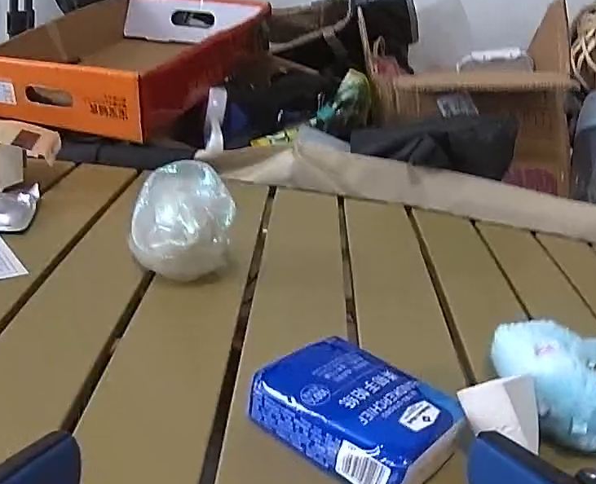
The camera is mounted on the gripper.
how much further back is point (386, 139) compared to point (338, 304)
In mm, please. It's 219 mm deeper.
how much further back is point (129, 96) compared to point (132, 255)
In mm, please. It's 167 mm deeper.
how much further back is point (584, 28) compared to point (143, 257)
In mm, please. It's 574 mm deeper.
Tell me the distance from the viewpoint to point (386, 307). In mm, please. Somewhere near 360 mm.
If you stretched a string from point (143, 257) straight to point (338, 304), how long would it be? In mm, please. Around 117 mm.
